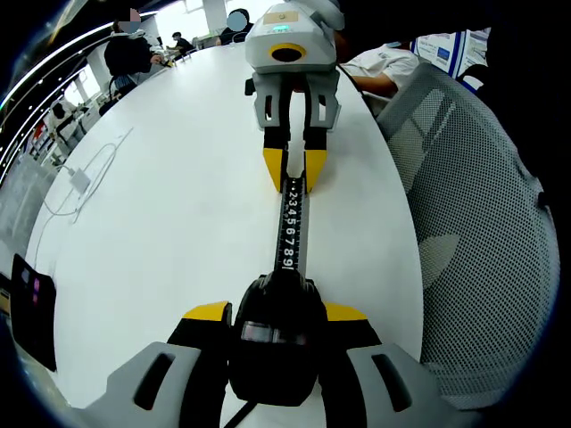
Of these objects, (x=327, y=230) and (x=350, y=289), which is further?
(x=327, y=230)

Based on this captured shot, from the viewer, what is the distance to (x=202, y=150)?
265 mm

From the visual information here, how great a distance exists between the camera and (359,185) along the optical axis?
0.704ft

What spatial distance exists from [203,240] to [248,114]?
0.247m

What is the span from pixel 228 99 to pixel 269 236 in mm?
348

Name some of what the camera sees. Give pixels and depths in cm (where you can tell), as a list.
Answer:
- mesh chair (473,231)
- blade (289,228): 18.5 cm

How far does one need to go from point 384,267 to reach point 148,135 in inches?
19.59

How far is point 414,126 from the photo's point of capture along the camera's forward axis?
212 millimetres

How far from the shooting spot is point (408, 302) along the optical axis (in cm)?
14.5

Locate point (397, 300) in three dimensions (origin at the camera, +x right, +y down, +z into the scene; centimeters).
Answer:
(11.4, 8.1, 14.8)

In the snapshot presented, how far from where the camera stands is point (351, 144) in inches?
9.92

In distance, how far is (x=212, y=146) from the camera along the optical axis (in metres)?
0.267

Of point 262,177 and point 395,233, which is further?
point 262,177

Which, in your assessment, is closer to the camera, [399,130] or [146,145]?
[399,130]

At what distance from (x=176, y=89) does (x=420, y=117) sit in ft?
2.322

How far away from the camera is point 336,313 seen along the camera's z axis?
0.092m

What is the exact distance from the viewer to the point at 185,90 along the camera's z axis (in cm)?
44.6

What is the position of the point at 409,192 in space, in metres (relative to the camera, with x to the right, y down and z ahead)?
(0.184, -0.036, 0.225)
